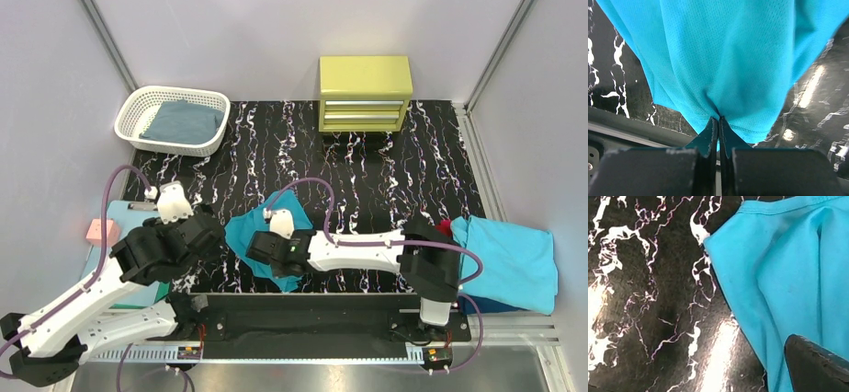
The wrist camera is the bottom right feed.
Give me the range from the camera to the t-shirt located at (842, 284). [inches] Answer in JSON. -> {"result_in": 12.2}
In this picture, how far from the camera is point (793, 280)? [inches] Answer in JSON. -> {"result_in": 12.6}
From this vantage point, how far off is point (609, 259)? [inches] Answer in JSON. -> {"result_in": 13.2}
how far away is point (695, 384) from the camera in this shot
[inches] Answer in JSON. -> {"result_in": 13.6}
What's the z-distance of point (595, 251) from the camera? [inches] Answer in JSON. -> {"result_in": 13.2}
